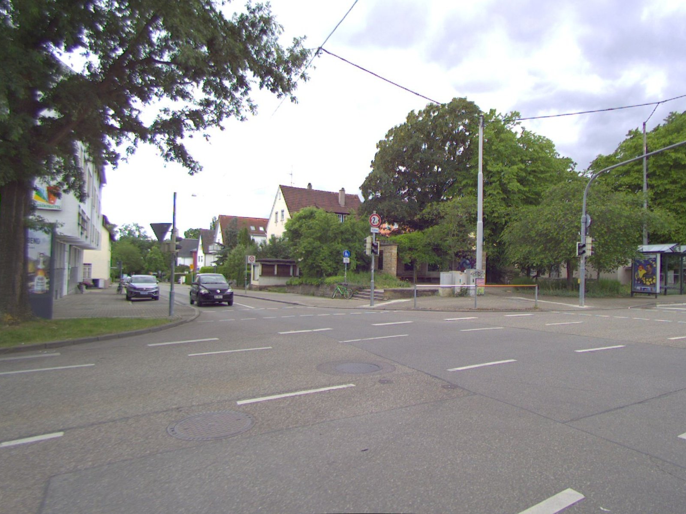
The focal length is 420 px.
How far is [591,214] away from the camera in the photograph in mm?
20474

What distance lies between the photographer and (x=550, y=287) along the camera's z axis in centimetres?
2306

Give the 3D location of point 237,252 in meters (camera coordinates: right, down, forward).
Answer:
(-13.52, -0.53, 55.42)

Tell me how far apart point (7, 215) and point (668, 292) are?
2794 centimetres

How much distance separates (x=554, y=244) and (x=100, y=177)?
41919 millimetres

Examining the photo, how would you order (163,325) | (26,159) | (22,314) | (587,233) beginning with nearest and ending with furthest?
1. (26,159)
2. (22,314)
3. (163,325)
4. (587,233)

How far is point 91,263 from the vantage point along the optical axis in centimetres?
5465

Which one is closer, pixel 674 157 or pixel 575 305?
pixel 575 305

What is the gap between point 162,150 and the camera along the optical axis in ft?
43.6

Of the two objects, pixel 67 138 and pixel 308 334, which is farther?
pixel 67 138

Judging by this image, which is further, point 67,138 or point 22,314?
point 67,138

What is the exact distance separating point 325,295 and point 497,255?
1985 cm

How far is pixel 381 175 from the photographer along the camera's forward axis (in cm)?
3540

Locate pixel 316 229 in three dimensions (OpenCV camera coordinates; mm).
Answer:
(-1840, -1896, 30374)

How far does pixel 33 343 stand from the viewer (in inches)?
334

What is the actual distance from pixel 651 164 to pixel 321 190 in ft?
117

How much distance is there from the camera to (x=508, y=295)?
818 inches

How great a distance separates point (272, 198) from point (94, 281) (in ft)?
78.9

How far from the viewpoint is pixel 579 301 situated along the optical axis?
59.6 feet

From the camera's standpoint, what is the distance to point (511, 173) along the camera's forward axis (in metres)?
34.2

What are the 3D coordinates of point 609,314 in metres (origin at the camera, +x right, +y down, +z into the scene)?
(8.91, 1.84, 13.51)

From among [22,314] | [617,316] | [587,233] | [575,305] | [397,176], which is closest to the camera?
[22,314]

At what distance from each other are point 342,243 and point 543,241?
13.0 m
